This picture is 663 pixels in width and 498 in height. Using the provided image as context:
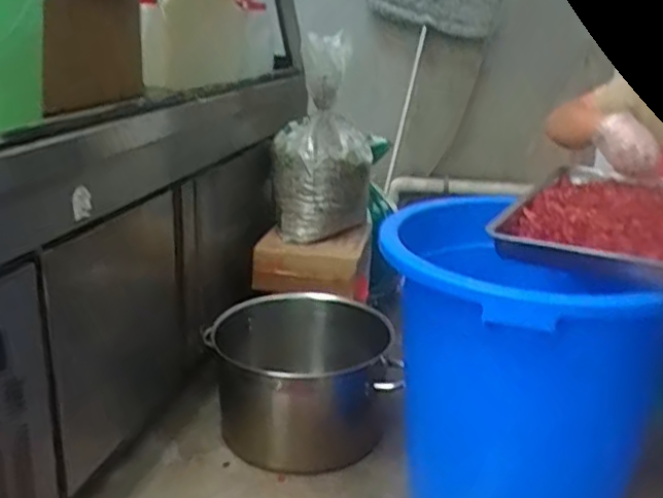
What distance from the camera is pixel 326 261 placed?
181.2cm

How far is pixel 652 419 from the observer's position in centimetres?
158.4

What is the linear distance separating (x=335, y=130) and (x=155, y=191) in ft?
2.434

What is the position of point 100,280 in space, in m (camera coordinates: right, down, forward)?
(-0.486, 0.066, 1.427)

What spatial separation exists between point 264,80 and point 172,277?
61.7 centimetres

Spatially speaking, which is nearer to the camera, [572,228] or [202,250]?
[572,228]

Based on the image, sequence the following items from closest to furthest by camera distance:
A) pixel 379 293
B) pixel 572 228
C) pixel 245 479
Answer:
pixel 572 228, pixel 245 479, pixel 379 293

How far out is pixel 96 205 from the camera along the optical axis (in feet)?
3.648

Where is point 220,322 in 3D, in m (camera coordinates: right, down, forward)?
(-0.265, 0.176, 1.627)

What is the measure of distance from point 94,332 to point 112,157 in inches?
16.92

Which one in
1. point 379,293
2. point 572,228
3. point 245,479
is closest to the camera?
point 572,228

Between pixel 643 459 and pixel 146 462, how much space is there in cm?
112.5

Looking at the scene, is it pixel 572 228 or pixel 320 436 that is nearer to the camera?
pixel 572 228

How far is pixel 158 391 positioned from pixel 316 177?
2.321ft

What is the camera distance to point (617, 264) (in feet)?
3.448

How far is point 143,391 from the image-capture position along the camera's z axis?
1.552 metres

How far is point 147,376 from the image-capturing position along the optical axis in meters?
1.564

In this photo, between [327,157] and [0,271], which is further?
[327,157]

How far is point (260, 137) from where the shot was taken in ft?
5.930

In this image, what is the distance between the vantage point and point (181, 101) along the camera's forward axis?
1383 millimetres

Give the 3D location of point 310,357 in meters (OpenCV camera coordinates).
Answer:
(-0.054, 0.278, 1.739)

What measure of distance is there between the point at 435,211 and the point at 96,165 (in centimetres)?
64.0

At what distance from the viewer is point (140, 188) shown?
125.3 centimetres
